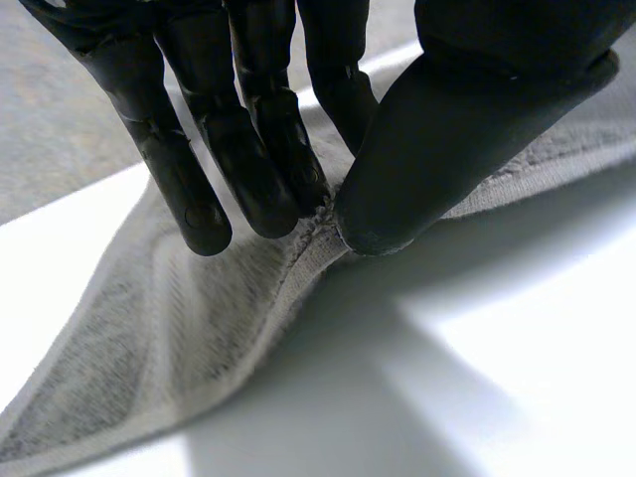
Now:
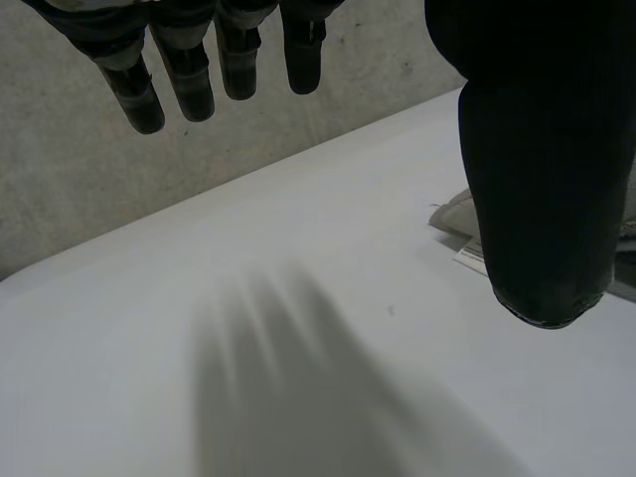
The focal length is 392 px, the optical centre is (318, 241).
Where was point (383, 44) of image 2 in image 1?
out of view
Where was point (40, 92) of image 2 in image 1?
out of view
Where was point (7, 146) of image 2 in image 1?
out of view
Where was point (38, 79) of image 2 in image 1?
out of view
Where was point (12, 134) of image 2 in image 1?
out of view
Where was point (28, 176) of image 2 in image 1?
out of view
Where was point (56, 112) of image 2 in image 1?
out of view
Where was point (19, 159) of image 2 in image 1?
out of view
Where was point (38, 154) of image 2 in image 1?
out of view
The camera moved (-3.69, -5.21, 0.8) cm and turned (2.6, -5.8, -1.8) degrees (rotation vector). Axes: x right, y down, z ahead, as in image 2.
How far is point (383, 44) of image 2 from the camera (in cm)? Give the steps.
Same point in image 1: out of view, so can't triangulate
Depth ~ 69.0 cm
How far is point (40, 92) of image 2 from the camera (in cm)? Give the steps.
Same point in image 1: out of view, so can't triangulate
Depth ~ 54.2 cm
